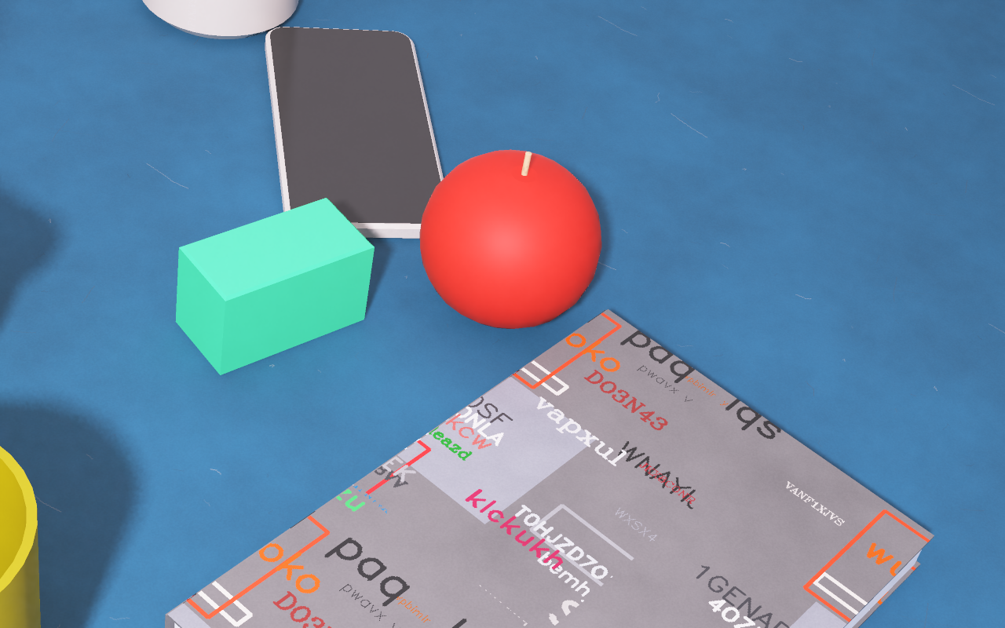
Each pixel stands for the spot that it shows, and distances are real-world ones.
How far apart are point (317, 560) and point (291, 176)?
220mm

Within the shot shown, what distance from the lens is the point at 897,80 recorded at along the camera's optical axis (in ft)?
2.996

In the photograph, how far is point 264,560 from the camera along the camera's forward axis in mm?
597

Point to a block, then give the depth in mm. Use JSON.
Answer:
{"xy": [272, 284], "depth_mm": 665}

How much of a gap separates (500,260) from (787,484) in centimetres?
13.8

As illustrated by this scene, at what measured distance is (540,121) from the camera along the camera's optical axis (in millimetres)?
838

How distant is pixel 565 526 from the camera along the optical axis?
0.629 metres

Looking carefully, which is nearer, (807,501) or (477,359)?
(807,501)

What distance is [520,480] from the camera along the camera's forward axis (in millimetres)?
642

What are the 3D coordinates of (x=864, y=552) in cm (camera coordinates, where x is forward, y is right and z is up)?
(64.3, 13.1, -8.7)

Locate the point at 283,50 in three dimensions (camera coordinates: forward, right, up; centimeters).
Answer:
(83.3, -10.3, 12.4)

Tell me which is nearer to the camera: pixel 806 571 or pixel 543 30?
pixel 806 571

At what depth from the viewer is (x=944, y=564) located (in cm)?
66.8

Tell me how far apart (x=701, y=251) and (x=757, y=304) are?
0.038m

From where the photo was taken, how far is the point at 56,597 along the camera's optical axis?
59.3 centimetres

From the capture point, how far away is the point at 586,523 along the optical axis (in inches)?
24.87

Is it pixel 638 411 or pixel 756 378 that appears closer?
pixel 638 411

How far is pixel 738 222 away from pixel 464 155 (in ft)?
0.422
